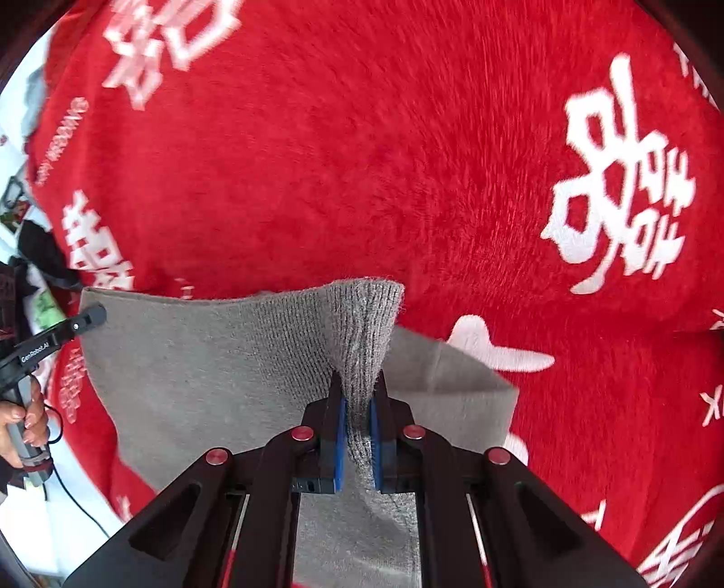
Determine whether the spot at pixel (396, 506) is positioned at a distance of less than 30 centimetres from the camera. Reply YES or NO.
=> YES.
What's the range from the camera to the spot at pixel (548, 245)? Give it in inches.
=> 6.7 inches.
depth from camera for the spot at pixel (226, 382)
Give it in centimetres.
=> 16.2 centimetres.
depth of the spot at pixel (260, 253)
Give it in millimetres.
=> 268 millimetres.
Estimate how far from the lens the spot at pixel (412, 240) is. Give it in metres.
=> 0.208 metres.
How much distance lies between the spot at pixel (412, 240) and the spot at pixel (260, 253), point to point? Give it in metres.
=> 0.152 metres.
